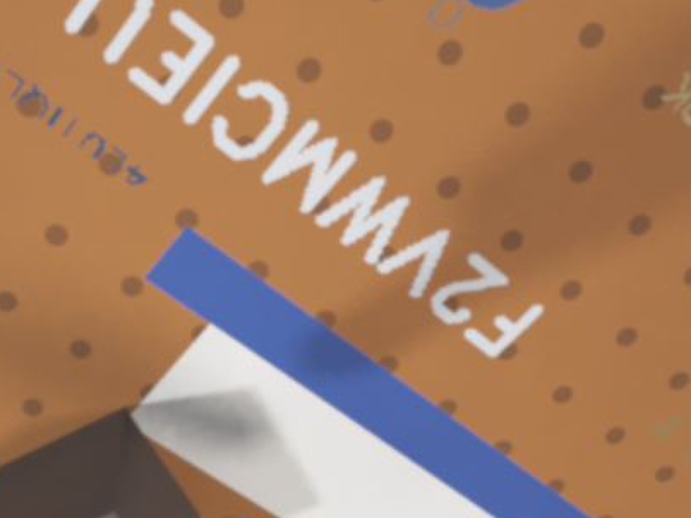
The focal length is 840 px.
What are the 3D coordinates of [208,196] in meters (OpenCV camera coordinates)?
(-0.027, -0.012, 0.161)

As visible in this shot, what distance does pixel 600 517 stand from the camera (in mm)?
211

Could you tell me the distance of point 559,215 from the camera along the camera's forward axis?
0.177m

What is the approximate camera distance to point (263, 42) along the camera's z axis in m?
0.152

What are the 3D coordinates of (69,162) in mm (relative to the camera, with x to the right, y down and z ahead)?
(-52, -18, 153)

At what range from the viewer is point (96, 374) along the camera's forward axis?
17.2cm

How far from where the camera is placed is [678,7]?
0.164 metres

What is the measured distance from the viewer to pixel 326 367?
0.595 feet

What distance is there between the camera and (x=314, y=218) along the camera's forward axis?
16.7 cm

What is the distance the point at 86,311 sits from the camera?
0.166 metres

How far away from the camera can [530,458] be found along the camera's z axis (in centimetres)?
20.1
